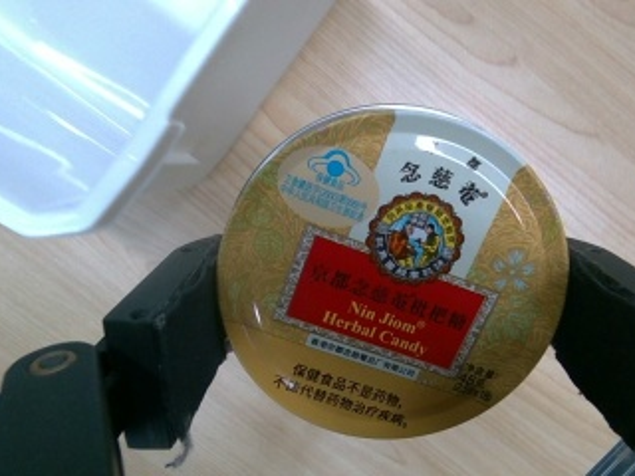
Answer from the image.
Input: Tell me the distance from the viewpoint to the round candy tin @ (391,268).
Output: Approximately 71 millimetres.
